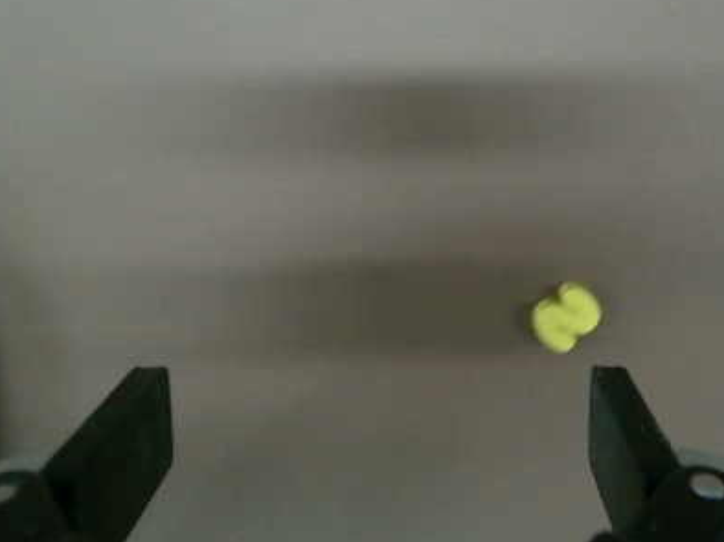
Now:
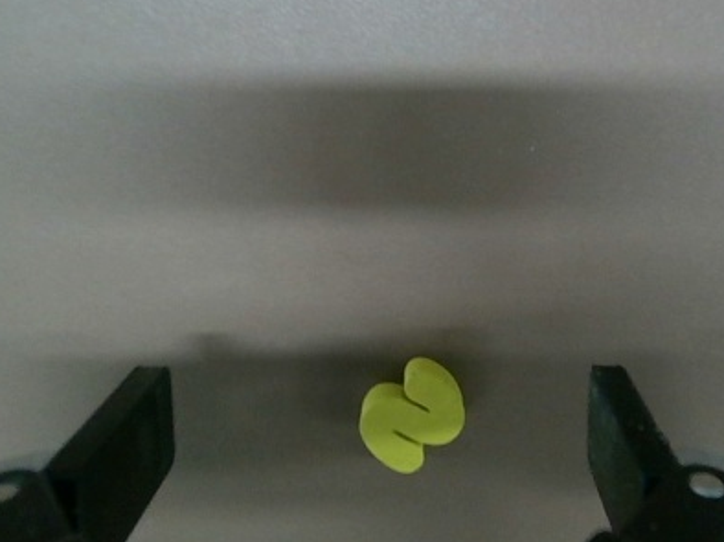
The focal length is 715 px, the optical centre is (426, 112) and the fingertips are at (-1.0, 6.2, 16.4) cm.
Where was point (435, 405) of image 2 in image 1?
[579, 311]
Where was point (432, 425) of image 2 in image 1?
[578, 323]
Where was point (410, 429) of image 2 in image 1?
[565, 325]
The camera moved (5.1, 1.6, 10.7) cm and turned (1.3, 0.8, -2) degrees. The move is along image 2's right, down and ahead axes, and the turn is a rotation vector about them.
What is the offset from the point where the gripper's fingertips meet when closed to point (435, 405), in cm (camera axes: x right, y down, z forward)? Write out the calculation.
In image 1: (579, 311)
Lens distortion: small
With the camera's turn undone = (579, 311) rotated by (-1.3, -0.8, 2) degrees = (562, 333)
Shift in x = 562 − 435 = 127 px
Pixels from centre = 562 − 426 = 136 px
Depth = (focal length × move right − pixels from centre × move ahead) / shift = (715 × 5.1 − 136 × 10.7) / 127 = (3646.5 − 1455.2) / 127 = 2191.3 / 127 = 17.3 cm
Right of the camera = (x − centre x) × depth / focal length = (435 − 426) × 17.3 / 715 = 0.2 cm
Down from the camera = (y − centre y) × depth / focal length = (405 − 112) × 17.3 / 715 = 7.1 cm
From the fingertips = (right, down, depth) − fingertips = (0.2, 7.1, 17.3) − (-1.0, 6.2, 16.4) = (1.2, 0.9, 0.9) cm
Between the fingers? maybe
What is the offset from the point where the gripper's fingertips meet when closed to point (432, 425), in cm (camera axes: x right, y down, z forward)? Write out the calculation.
In image 1: (578, 323)
Lens distortion: small
With the camera's turn undone = (578, 323) rotated by (-1.3, -0.8, 2) degrees = (561, 345)
Shift in x = 561 − 432 = 129 px
Pixels from centre = 561 − 426 = 135 px
Depth = (focal length × move right − pixels from centre × move ahead) / shift = (715 × 5.1 − 135 × 10.7) / 129 = (3646.5 − 1444.5) / 129 = 2202 / 129 = 17.1 cm
Right of the camera = (x − centre x) × depth / focal length = (432 − 426) × 17.1 / 715 = 0.1 cm
Down from the camera = (y − centre y) × depth / focal length = (425 − 112) × 17.1 / 715 = 7.5 cm
From the fingertips = (right, down, depth) − fingertips = (0.1, 7.5, 17.1) − (-1.0, 6.2, 16.4) = (1.1, 1.3, 0.7) cm
Between the fingers? maybe
